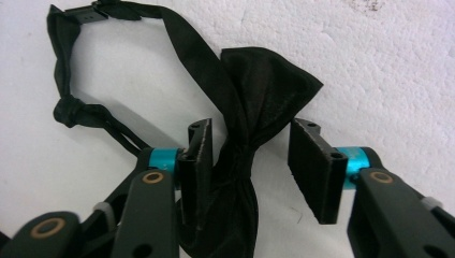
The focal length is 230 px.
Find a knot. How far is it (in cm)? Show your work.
Position in the image: (70, 104)
Edge pixels: (62, 122), (75, 97)
Span in pixels = sqrt((75 - 62)**2 + (122 - 97)**2) = 28 px
Actual span ~ 1.4 cm
Depth = focal length * actual span / span in pixels = 230 * 1.4 / 28 = 11.5 cm
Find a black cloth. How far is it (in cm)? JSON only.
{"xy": [258, 88], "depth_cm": 9.7}
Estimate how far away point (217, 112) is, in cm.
11.5
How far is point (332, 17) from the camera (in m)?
0.106
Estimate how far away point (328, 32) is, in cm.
10.6
